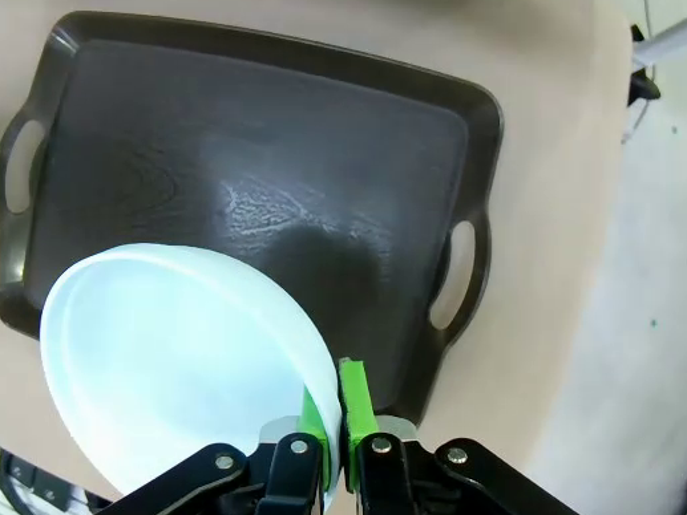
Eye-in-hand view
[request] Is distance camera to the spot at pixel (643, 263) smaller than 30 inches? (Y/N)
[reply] N.
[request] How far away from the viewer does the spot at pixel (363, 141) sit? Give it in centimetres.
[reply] About 36.1 centimetres.
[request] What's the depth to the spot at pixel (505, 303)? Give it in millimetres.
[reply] About 377 millimetres.
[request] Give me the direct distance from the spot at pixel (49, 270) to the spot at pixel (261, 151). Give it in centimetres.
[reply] About 21.9 centimetres.
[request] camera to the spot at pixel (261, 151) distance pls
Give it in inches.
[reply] About 14.3 inches.
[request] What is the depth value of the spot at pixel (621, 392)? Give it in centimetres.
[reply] About 129.2 centimetres.
